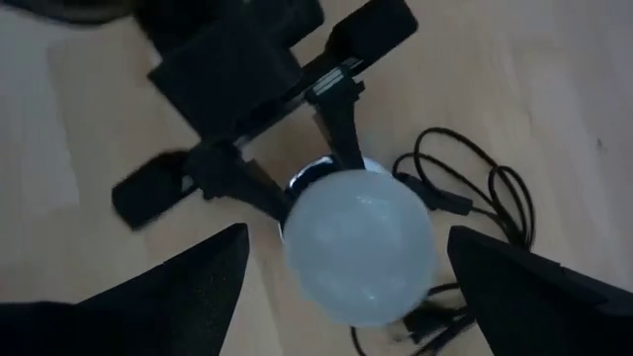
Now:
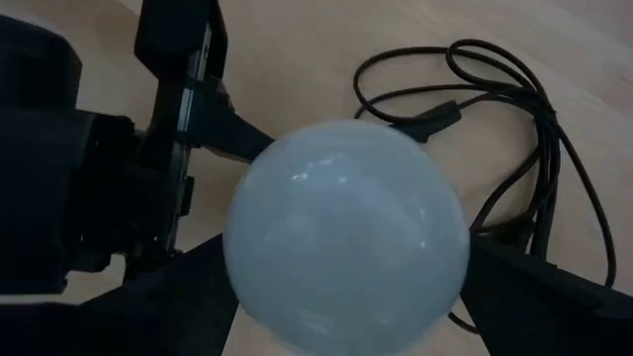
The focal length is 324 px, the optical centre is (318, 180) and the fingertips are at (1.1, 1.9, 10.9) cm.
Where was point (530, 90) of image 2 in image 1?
[524, 235]
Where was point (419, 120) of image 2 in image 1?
[440, 193]
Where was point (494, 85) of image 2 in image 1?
[504, 214]
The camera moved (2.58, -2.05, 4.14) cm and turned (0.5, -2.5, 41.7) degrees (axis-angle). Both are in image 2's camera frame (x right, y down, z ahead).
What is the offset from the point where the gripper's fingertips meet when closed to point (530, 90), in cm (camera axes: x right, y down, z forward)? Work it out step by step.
Match in image 1: (524, 235)
Lens distortion: small, but the parallax is too slight for a reliable depth
Depth ≈ 22.7 cm
Right of the camera ≈ 15.1 cm
Down from the camera ≈ -6.4 cm
From the fingertips = (right, down, depth) - fingertips = (15.1, -6.4, 22.7) - (1.1, 1.9, 10.9) = (14.0, -8.3, 11.8) cm
Between the fingers? no
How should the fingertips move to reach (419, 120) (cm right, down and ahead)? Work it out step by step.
Match in image 1: (440, 193)
Lens distortion: small
Without the rotation = (440, 193) rotated by (-0.5, 2.5, -41.7) degrees = (433, 105)
Shift in y = 105 - 120 = -15 px
Pixels from centre = 105 - 180 = -75 px
Depth = (focal length × move down - pixels from centre × move ahead) / shift = (324 × (-2.05) - (-75) × 4.14) / (-15) = (-664.2 - (-310.5)) / (-15) = -353.7 / (-15) = 23.6 cm
Right of the camera = (x - centre x) × depth / focal length = (419 - 318) × 23.6 / 324 = 7.4 cm
Down from the camera = (y - centre y) × depth / focal length = (120 - 180) × 23.6 / 324 = -4.4 cm
From the fingertips = (right, down, depth) - fingertips = (7.4, -4.4, 23.6) - (1.1, 1.9, 10.9) = (6.3, -6.3, 12.7) cm
Between the fingers? no
